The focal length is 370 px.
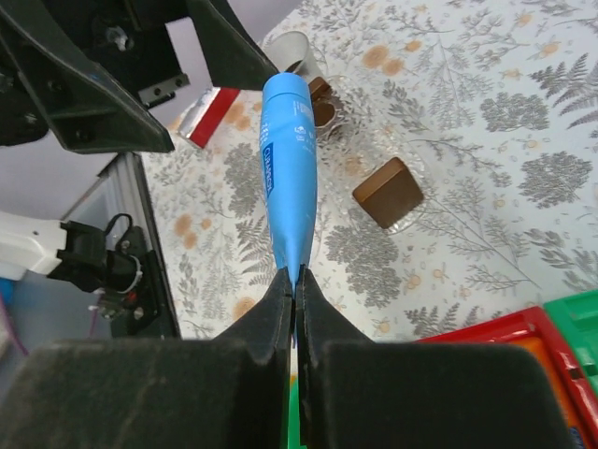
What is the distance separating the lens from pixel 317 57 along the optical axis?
23.64 inches

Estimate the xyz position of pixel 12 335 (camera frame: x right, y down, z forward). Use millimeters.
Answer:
(-626, 233, 793)

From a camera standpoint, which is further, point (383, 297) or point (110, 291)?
point (110, 291)

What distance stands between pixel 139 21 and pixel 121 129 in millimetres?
89

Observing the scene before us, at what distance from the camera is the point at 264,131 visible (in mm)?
186

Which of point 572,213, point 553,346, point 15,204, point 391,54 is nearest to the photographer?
point 553,346

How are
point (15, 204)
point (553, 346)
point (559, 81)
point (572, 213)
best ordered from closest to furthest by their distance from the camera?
point (553, 346) < point (572, 213) < point (559, 81) < point (15, 204)

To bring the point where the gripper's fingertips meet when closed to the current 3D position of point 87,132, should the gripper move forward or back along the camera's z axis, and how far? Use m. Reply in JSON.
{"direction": "forward", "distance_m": 0.073}

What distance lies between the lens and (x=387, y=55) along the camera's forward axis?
1.724 ft

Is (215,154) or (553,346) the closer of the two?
(553,346)

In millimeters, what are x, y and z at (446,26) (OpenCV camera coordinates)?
(198, -272, 490)

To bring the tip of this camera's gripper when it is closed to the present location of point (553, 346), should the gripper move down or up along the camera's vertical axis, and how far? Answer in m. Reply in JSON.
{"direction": "down", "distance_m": 0.064}

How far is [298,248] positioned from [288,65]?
44.2cm

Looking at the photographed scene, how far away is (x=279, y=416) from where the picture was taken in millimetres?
62

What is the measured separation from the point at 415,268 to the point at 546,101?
22.7 centimetres

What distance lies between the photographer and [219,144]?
651 mm

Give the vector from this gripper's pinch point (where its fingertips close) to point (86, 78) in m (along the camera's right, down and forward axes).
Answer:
(-0.109, -0.097, 0.039)

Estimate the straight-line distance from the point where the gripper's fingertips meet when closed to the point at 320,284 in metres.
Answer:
0.306

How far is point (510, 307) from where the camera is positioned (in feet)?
1.116

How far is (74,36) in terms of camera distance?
8.74 inches

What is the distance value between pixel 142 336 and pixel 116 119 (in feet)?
1.516

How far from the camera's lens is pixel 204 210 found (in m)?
0.608

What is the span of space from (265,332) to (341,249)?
37.4 centimetres

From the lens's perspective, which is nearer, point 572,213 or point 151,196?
point 572,213

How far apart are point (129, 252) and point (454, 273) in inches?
21.41

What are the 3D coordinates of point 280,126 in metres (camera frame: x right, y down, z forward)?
(-0.009, -0.050, 0.181)

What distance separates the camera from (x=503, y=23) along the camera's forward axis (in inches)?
17.65
